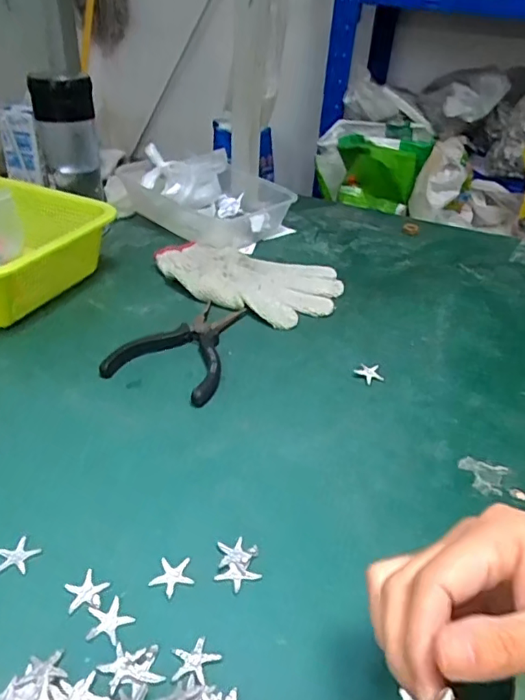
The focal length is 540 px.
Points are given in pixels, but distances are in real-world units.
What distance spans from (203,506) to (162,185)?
1.908 ft

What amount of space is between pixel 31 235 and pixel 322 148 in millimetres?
1391

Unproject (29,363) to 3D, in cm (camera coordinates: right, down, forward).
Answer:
(-20.3, 1.2, 47.3)

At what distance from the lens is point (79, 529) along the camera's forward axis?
32.8 cm

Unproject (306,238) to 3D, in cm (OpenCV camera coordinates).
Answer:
(5.9, -15.1, 73.6)

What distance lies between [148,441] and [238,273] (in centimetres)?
25.9

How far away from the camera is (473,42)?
1.77m

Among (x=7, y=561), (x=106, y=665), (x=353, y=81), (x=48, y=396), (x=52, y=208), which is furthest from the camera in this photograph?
(x=353, y=81)

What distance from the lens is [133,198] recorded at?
0.74m

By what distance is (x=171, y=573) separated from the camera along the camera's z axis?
0.31m

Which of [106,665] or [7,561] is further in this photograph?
[7,561]

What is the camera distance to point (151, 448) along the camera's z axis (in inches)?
15.16

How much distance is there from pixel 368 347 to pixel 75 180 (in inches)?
17.52

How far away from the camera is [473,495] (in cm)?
36.8

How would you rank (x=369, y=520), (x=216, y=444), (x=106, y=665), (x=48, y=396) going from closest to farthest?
(x=106, y=665) → (x=369, y=520) → (x=216, y=444) → (x=48, y=396)

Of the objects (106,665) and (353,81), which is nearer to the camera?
(106,665)

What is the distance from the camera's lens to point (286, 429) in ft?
1.36

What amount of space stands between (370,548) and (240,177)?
60.8 centimetres

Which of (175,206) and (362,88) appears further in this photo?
(362,88)

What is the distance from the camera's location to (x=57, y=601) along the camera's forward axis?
0.29 metres

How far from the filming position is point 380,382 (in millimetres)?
462

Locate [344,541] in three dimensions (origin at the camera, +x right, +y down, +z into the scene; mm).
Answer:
(50, 117, 332)

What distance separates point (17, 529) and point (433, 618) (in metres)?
0.25
